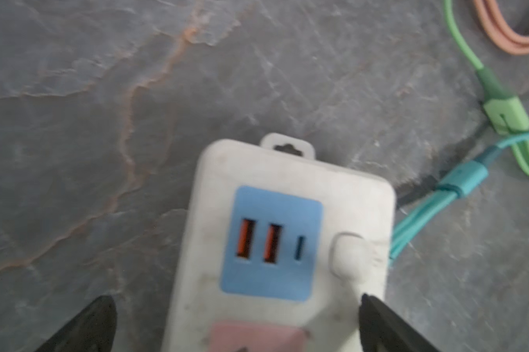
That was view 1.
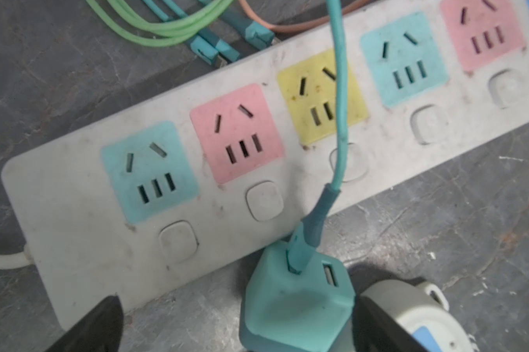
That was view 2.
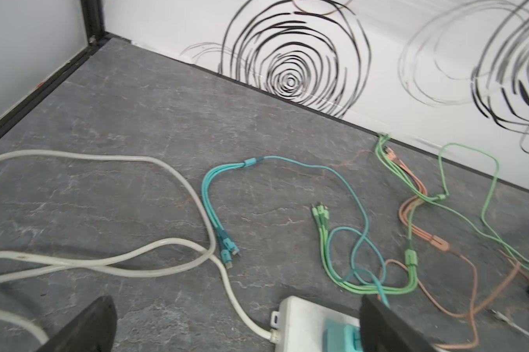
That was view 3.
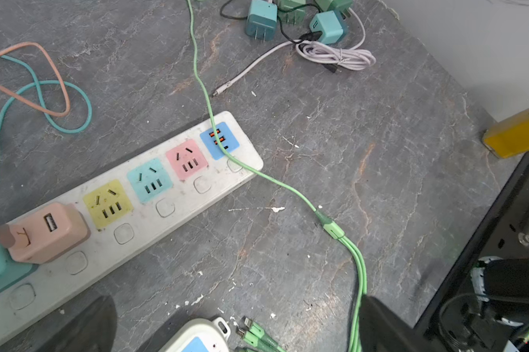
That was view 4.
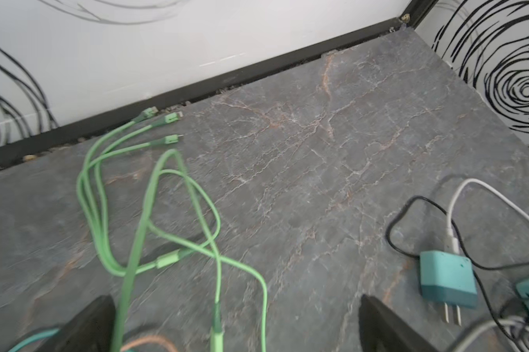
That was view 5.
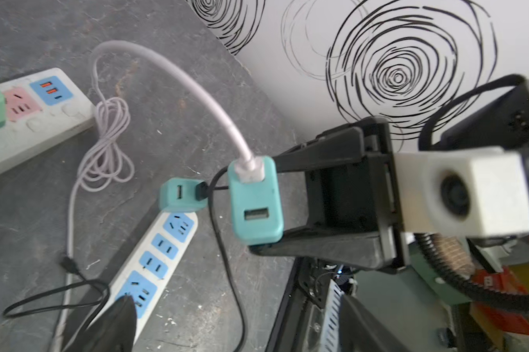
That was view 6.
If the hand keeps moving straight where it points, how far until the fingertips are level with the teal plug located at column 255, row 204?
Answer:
0.046 m
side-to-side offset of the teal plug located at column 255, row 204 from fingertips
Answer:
right by 0.010 m
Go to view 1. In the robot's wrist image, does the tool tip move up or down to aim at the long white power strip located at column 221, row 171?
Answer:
up
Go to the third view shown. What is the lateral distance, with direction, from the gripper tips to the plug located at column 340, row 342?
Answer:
right by 0.098 m
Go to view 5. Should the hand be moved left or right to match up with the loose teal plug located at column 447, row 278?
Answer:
right
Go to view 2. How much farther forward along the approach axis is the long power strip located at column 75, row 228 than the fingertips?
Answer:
0.028 m
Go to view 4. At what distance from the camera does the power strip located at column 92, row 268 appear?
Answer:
0.225 m
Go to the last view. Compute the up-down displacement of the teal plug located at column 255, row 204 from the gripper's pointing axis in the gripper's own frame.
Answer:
up by 0.009 m
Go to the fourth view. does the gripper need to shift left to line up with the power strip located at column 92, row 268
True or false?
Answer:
true
